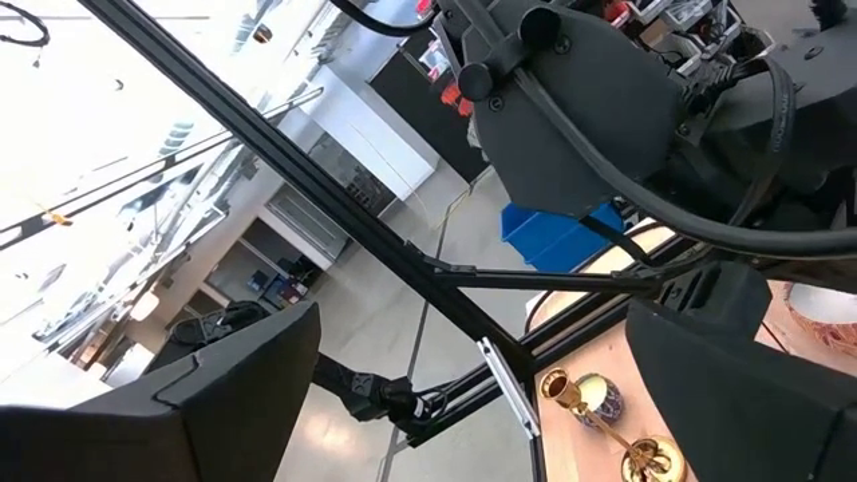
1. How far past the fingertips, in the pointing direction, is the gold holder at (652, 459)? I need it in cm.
roughly 23.4 centimeters
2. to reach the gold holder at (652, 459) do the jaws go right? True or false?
true
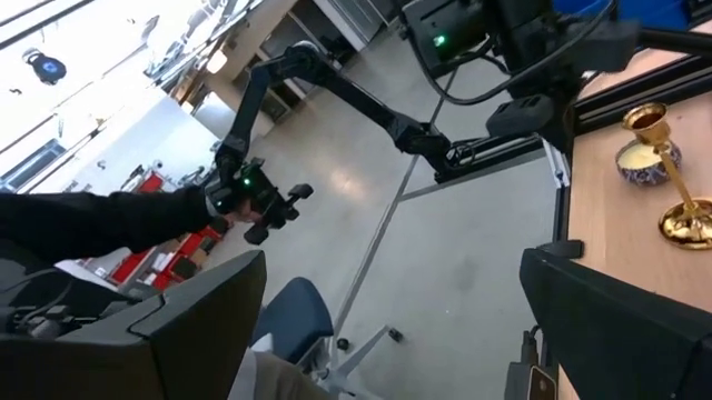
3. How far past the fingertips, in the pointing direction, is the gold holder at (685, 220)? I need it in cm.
roughly 25.1 centimeters
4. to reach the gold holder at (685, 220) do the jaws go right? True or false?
true
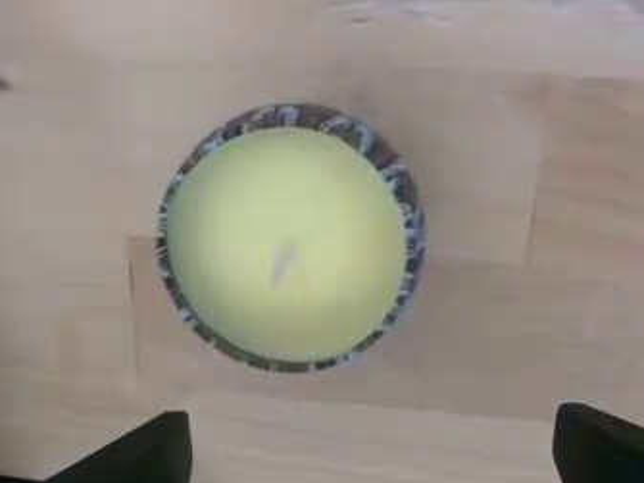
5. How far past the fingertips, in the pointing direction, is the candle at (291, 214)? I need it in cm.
roughly 4.1 centimeters
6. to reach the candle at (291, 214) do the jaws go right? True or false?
false
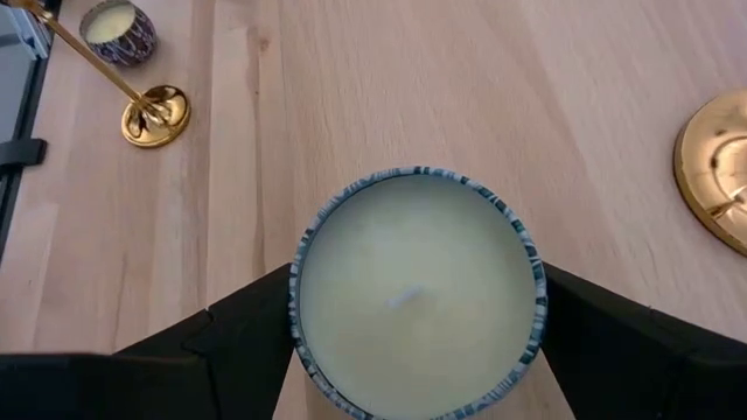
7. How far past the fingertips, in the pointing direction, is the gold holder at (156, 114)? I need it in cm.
roughly 25.4 centimeters
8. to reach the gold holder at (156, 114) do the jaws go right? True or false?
false
